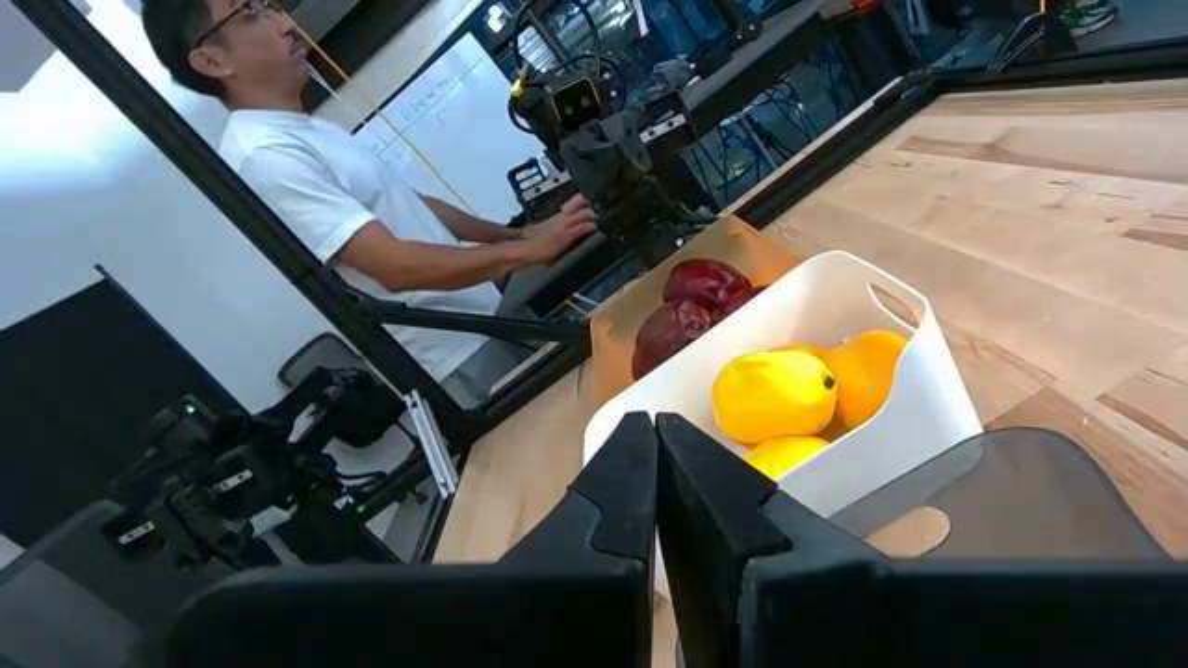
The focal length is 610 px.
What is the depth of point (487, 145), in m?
3.463
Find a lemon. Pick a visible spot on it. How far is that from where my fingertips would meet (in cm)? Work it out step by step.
Where the fingertips would meet: at (667, 439), depth ≈ 10.9 cm
Lemon: at (773, 386), depth ≈ 30.0 cm
Ahead = object depth - fingertip depth = 30.0 - 10.9 = 19.1 cm
Right of the fingertips ≈ 7.1 cm
Down from the fingertips ≈ 0.7 cm
Straight-line distance = √(ahead² + right² + down²) = √(19.1² + 7.1² + 0.7²) = 20.4 cm
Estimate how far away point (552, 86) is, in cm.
58.3
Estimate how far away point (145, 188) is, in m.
3.001
